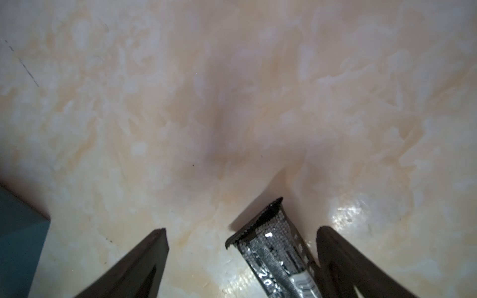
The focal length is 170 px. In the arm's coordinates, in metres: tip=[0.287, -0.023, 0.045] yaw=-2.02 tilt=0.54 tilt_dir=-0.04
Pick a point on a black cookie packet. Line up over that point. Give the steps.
Black cookie packet: at (269, 242)
Going straight down, the gripper lands at: (247, 225)
Gap right in the picture ≈ 0.015 m
Gap up in the picture ≈ -0.008 m
Picture right, in the arm's axes = (cos(yaw), sin(yaw)) = (cos(-2.02), sin(-2.02)) = (-0.434, -0.901)
Picture up, in the arm's axes = (-sin(yaw), cos(yaw)) = (0.901, -0.434)
Move = gap right × picture right + gap up × picture up = 0.015 × (-0.434, -0.901) + (-0.008) × (0.901, -0.434) = (-0.014, -0.010) m
Target = tip + move = (0.287, -0.023) + (-0.014, -0.010) = (0.273, -0.033) m
Length of the move = √((-0.014)² + (-0.010)²) = 0.017 m
Already lined up (within 0.02 m)? 0.017 < 0.02, so yes
